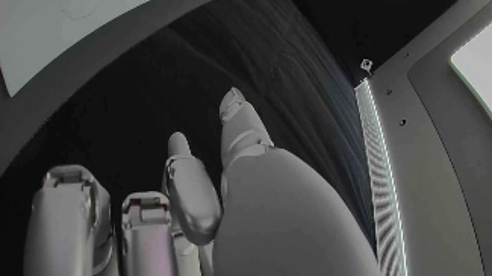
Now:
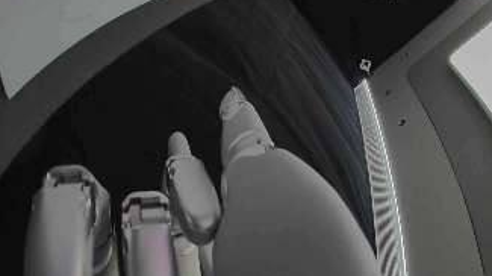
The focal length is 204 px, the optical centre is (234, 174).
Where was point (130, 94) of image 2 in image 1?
[132, 93]
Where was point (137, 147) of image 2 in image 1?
[138, 146]
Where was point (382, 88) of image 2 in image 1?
[383, 88]
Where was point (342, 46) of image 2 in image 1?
[343, 45]
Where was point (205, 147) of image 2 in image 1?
[206, 147]
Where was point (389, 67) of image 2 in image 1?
[390, 67]
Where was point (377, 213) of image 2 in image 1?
[378, 212]
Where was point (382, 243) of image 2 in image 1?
[382, 242]
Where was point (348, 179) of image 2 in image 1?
[349, 178]
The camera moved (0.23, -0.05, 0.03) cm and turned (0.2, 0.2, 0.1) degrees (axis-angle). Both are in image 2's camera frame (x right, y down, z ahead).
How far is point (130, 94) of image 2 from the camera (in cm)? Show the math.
Same point in image 1: (132, 93)
Lens distortion: too large to triangulate
Depth by eye: about 47.3 cm
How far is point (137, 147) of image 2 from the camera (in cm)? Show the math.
Same point in image 1: (138, 146)
Lens distortion: too large to triangulate
Depth by eye: about 45.4 cm
